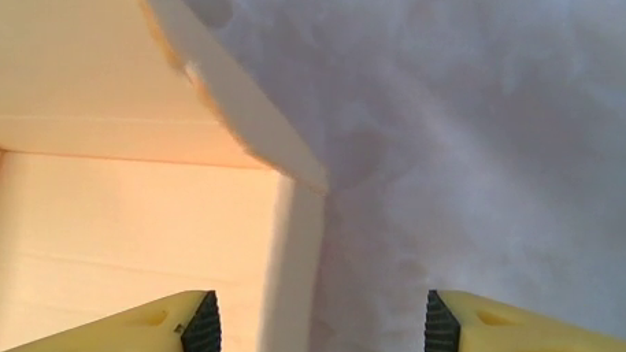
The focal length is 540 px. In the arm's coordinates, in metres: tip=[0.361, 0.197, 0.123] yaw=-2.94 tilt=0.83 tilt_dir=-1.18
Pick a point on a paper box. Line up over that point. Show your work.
Paper box: pixel (96, 167)
Spot straight below the gripper: (382, 318)
Gap right in the picture ≈ -0.119 m
Gap up in the picture ≈ 0.061 m
Picture right, in the arm's axes = (cos(yaw), sin(yaw)) = (cos(-2.94), sin(-2.94)) = (-0.980, -0.200)
Picture up, in the arm's axes = (-sin(yaw), cos(yaw)) = (0.200, -0.980)
Move = gap right · picture right + gap up · picture up = -0.119 · (-0.980, -0.200) + 0.061 · (0.200, -0.980) = (0.129, -0.036) m
New position = tip + move = (0.361, 0.197) + (0.129, -0.036) = (0.490, 0.161) m
Length of the move = √(0.129² + (-0.036)²) = 0.134 m
Already lined up (within 0.02 m)? 0.134 ≥ 0.02, so no
